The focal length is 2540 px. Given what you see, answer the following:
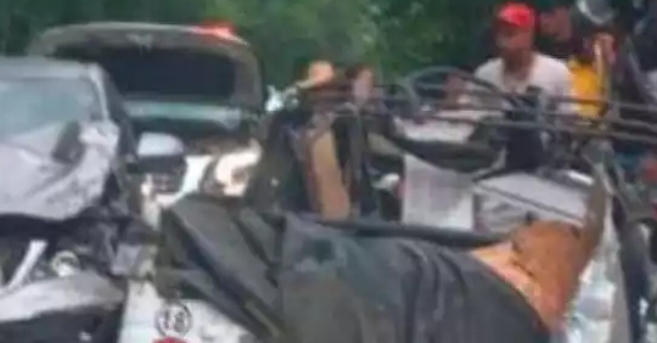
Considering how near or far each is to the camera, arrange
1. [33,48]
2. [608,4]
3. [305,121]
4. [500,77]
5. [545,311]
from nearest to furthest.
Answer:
[545,311]
[305,121]
[500,77]
[608,4]
[33,48]

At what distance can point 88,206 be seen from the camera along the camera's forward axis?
34.0ft

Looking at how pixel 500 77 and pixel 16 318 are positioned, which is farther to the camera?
pixel 500 77

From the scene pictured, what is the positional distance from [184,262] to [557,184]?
5.90 ft

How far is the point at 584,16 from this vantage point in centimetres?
1469

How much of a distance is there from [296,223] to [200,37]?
498 inches

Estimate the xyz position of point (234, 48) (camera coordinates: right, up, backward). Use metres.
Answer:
(-0.75, 0.99, -20.38)

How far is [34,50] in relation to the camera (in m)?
19.9

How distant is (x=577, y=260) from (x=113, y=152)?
3843mm

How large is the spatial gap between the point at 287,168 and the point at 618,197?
1.17m

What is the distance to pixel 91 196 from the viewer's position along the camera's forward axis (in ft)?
34.3

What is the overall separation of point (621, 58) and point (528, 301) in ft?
20.1

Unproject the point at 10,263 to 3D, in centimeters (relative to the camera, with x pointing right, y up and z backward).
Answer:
(-126, -36, -1002)

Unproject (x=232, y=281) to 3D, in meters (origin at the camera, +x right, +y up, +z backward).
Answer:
(-0.28, -0.32, -7.50)

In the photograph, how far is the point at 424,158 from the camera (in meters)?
9.21

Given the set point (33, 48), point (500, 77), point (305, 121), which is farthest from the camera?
point (33, 48)

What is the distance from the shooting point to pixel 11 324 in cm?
966

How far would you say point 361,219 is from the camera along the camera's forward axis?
8412 millimetres

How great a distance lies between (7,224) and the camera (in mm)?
10151

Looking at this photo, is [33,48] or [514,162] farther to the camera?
[33,48]

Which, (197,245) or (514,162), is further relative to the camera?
(514,162)

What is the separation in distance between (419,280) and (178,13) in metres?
48.0

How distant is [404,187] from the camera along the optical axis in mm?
9107
